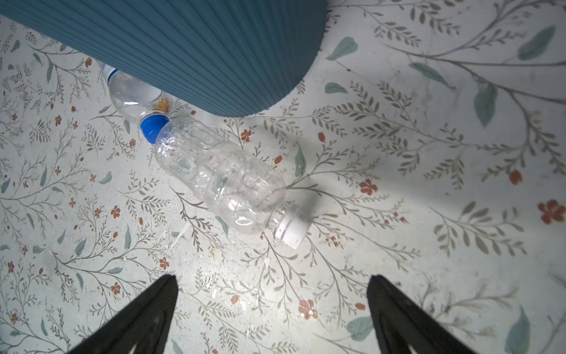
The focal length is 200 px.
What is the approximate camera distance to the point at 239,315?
8.49 inches

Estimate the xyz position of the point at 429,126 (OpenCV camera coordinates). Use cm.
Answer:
(14.0, -3.9, 17.7)

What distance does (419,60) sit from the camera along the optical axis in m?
0.183

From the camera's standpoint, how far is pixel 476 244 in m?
0.162

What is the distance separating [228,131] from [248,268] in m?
0.148

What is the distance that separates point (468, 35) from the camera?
0.173 metres

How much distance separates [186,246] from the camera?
0.241 meters

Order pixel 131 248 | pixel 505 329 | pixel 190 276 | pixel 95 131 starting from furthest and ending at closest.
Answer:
pixel 95 131, pixel 131 248, pixel 190 276, pixel 505 329

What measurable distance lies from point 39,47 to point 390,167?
59.9 cm

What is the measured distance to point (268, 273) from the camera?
8.26 inches

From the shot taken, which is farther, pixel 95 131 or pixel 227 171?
pixel 95 131

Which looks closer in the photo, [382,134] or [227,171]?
[227,171]

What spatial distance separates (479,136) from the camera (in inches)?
6.53

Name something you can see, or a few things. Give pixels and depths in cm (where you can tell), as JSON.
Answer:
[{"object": "white cap", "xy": [294, 229], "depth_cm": 16.0}, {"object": "blue label", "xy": [108, 71]}]

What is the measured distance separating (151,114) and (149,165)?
79 millimetres

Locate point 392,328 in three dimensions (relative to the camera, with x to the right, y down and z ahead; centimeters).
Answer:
(4.8, 5.8, 7.9)

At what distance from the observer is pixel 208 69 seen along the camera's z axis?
0.433 feet

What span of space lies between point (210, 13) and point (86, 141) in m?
0.332
